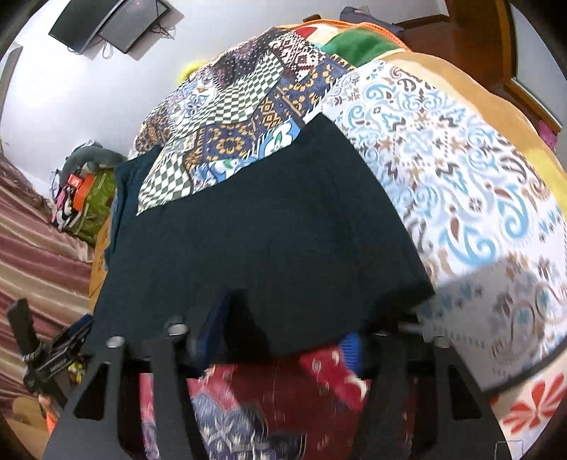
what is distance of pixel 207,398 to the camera 9.7 centimetres
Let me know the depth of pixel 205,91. 52.7 centimetres
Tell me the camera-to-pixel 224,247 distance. 14.7 centimetres
